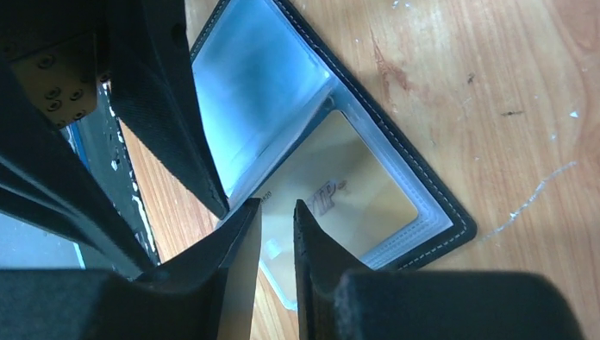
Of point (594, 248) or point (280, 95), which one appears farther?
point (280, 95)

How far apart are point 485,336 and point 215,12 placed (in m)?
0.190

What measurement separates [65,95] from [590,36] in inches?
7.29

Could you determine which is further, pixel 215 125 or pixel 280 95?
pixel 215 125

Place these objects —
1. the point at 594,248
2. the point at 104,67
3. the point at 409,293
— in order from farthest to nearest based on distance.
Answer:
the point at 104,67 → the point at 594,248 → the point at 409,293

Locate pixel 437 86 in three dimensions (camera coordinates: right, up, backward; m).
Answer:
(0.052, 0.032, -0.141)

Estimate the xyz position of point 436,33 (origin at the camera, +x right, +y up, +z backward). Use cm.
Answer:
(5.1, 5.1, -13.7)

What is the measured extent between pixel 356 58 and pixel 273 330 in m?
0.162

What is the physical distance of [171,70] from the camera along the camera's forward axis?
13.0cm

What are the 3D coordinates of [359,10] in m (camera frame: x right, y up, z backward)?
(0.024, 0.066, -0.151)

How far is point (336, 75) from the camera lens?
0.513ft

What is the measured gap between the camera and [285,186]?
175 mm

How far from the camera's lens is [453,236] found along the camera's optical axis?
0.471 ft

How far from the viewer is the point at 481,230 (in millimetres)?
144

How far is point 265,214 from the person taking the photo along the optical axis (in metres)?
0.186

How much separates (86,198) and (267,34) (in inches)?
4.01

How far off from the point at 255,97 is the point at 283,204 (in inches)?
2.08

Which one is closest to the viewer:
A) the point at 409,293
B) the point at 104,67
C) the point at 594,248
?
the point at 409,293

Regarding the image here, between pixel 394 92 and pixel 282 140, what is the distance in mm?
55

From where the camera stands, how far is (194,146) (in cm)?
14.5

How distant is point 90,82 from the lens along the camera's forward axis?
0.489 ft

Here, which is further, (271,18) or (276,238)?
(276,238)

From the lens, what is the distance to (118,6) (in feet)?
0.392
